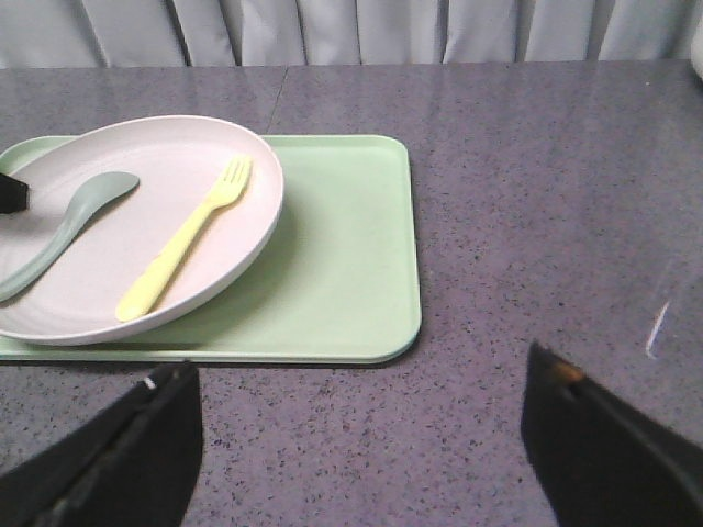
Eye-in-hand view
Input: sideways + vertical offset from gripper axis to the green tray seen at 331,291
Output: The sideways and vertical offset from the gripper's axis to the green tray seen at 331,291 is 16 millimeters to the left and 84 millimeters down.
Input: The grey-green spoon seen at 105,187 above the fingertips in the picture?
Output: Yes.
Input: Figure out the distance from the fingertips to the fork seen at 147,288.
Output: I'd put it at 294 millimeters.
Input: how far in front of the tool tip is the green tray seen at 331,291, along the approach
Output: Looks like 237 millimeters.
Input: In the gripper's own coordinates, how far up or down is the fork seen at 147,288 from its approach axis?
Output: For the arm to point straight at the fork seen at 147,288, its up/down shift in the tool frame is 85 millimeters down.
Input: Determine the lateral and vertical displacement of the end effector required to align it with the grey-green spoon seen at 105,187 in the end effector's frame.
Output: Shift 207 millimeters to the left and 39 millimeters down.
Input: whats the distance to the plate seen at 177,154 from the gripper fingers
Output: It measures 406 millimeters.
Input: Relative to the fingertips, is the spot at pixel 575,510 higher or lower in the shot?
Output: In the shot, the spot at pixel 575,510 appears lower than the fingertips.
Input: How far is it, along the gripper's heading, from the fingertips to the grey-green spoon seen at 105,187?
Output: Approx. 344 millimeters.
